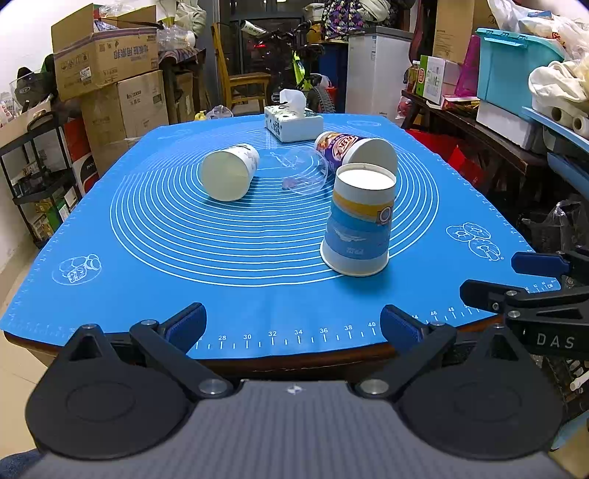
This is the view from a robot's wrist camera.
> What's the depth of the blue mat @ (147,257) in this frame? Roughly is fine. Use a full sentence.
Looking through the camera, the blue mat @ (147,257) is about 27cm away.
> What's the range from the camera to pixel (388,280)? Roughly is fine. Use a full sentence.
The z-distance from the camera to pixel (388,280) is 24cm.
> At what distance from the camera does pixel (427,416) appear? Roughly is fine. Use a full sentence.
Pixel (427,416) appears at a camera distance of 4cm.
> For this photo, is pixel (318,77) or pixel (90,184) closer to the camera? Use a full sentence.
Depth-wise, of pixel (318,77) and pixel (90,184), the nearer is pixel (90,184).
